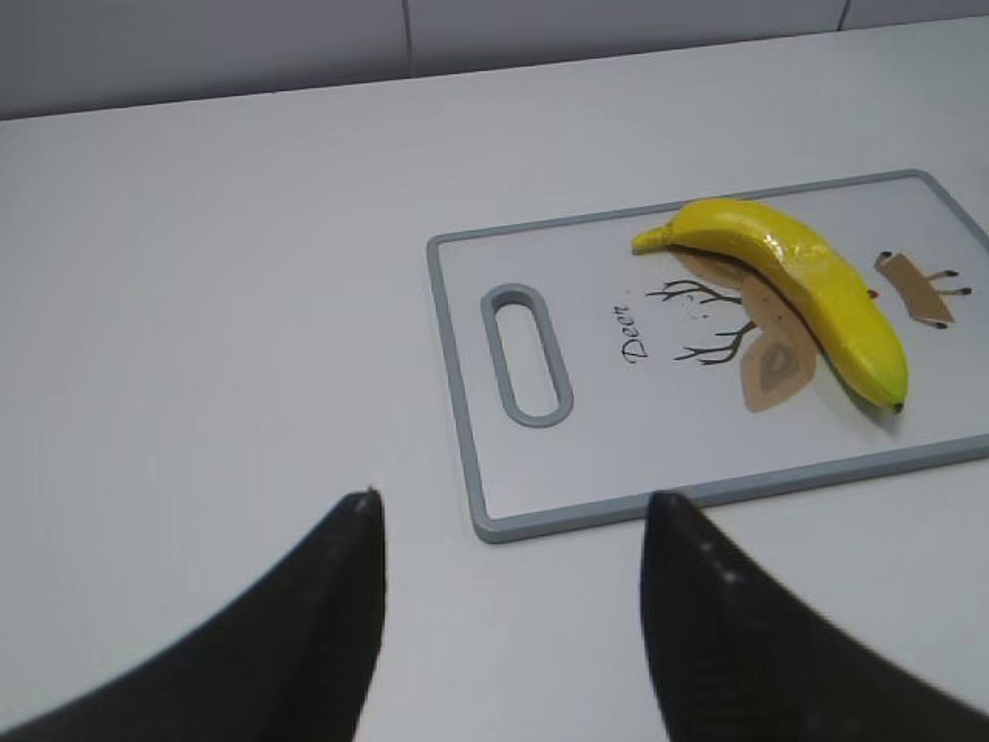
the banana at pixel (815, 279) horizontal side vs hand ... right
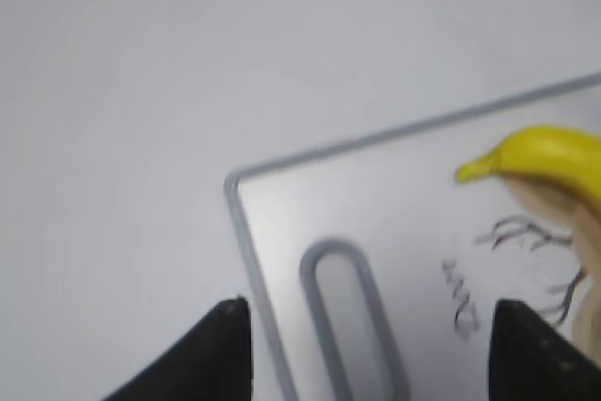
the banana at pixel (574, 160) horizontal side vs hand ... right
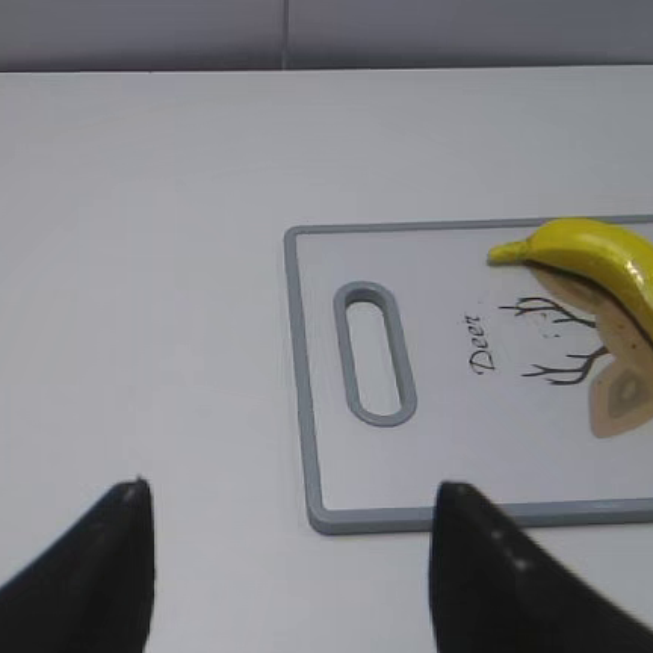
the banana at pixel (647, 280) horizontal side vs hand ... right
